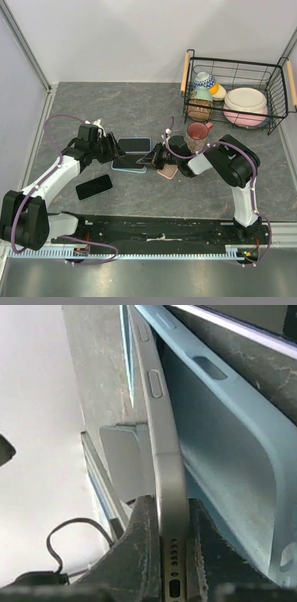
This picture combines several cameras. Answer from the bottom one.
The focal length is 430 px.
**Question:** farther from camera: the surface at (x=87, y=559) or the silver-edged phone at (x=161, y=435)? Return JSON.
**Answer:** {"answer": "surface at (x=87, y=559)"}

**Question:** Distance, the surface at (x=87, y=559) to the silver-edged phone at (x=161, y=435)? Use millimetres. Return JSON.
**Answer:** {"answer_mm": 775}

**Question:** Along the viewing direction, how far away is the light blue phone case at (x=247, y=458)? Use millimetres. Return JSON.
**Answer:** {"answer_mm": 144}

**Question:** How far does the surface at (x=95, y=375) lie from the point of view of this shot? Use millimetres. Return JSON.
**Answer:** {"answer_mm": 430}

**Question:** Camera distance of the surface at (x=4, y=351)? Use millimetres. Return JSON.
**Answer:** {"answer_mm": 617}

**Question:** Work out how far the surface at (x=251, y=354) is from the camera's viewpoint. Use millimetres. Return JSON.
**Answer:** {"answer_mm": 130}

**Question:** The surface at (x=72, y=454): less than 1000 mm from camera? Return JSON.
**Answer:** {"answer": true}

